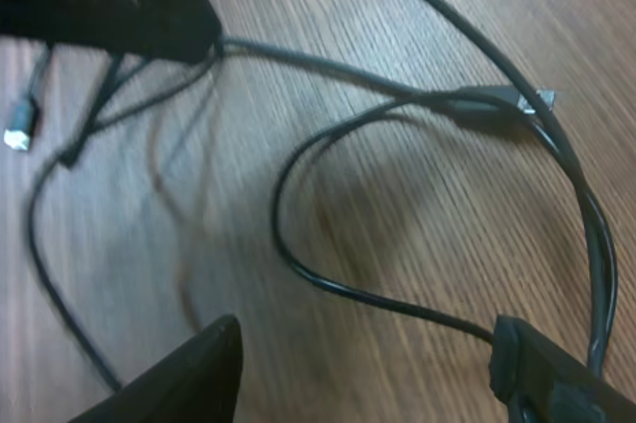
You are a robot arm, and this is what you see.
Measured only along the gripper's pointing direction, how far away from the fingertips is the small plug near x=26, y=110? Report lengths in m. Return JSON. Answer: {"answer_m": 0.136}
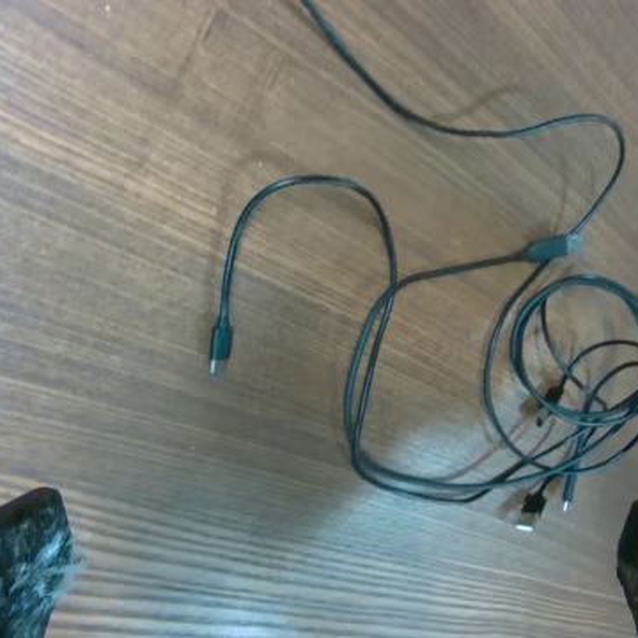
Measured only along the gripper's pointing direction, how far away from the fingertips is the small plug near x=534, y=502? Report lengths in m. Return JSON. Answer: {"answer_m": 0.250}
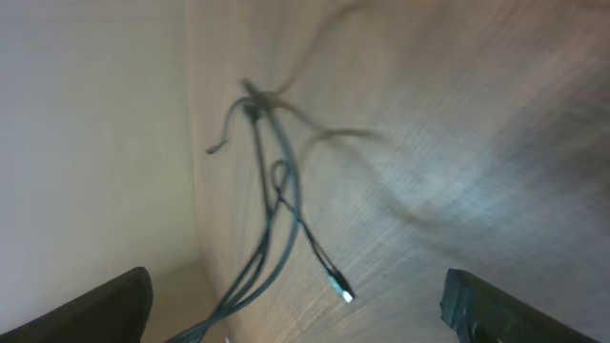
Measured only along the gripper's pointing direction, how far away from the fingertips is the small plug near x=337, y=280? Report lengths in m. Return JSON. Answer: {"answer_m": 0.115}
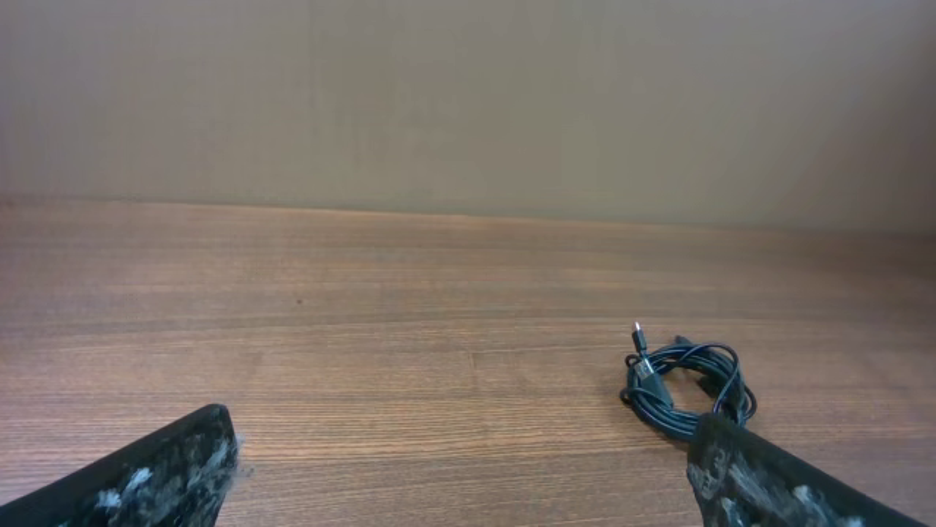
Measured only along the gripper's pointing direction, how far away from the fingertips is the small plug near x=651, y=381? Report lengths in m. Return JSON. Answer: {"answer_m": 0.204}
